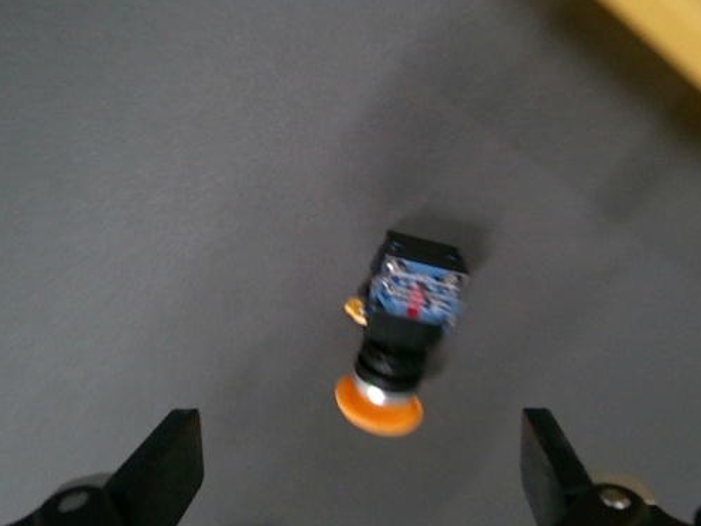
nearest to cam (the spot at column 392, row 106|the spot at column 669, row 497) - the spot at column 392, row 106
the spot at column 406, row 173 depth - 22 cm
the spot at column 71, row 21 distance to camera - 20 cm
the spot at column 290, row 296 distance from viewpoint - 24 cm
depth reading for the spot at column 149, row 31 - 20 cm
